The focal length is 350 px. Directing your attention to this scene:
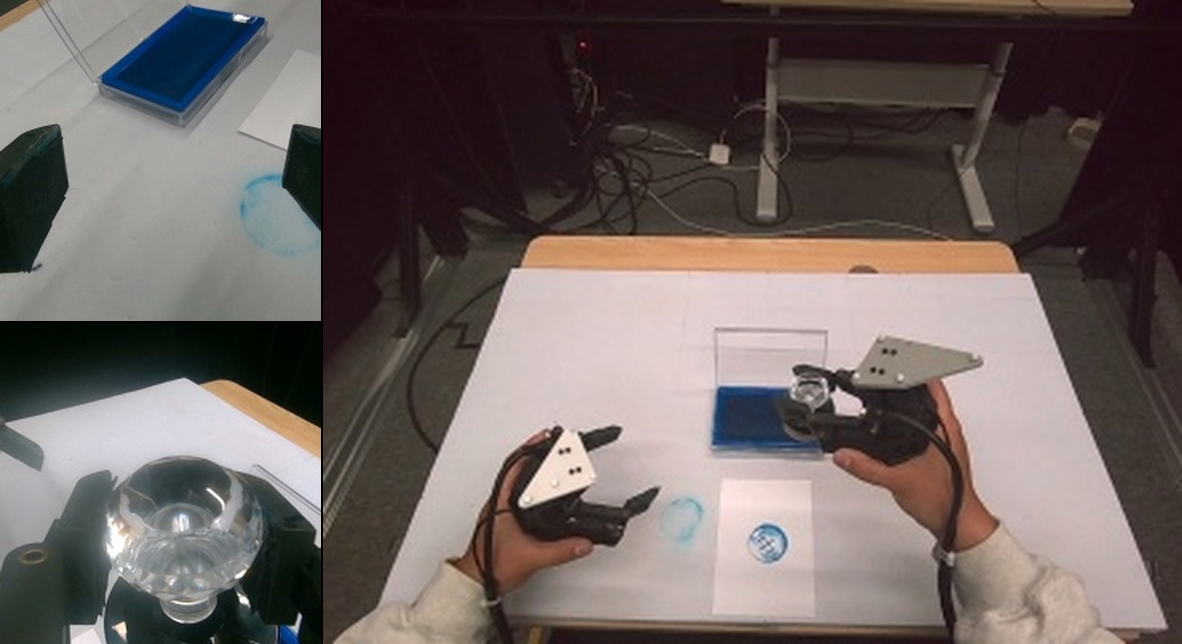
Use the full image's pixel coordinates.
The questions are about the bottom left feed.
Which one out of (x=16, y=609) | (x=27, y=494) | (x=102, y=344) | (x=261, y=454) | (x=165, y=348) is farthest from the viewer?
(x=165, y=348)

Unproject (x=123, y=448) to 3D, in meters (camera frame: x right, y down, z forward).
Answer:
(-0.048, -0.045, 0.446)

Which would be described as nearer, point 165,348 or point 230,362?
point 165,348

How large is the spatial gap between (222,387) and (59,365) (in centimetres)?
40.5

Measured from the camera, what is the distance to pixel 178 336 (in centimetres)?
116.7

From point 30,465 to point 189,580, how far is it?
237 mm

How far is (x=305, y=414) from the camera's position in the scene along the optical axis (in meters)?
1.580

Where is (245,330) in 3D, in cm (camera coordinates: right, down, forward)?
(33.7, -61.4, 141.9)

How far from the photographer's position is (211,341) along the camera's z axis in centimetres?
133.0

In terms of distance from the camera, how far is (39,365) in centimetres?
76.4

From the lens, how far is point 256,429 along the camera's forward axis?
499 mm

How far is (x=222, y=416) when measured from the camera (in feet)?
1.712

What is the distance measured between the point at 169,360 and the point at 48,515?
0.956 m

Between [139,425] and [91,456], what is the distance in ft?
0.313

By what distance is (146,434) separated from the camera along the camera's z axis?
0.476 metres

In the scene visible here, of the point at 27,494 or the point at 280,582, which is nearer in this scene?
the point at 280,582

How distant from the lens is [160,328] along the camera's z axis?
1.077 m
